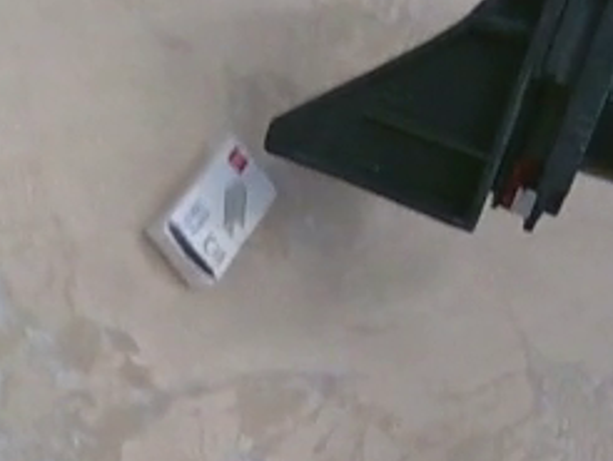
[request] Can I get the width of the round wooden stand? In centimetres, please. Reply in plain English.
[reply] There isn't a round wooden stand in this view.
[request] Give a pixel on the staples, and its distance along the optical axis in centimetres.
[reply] <213, 215>, 36.4 centimeters
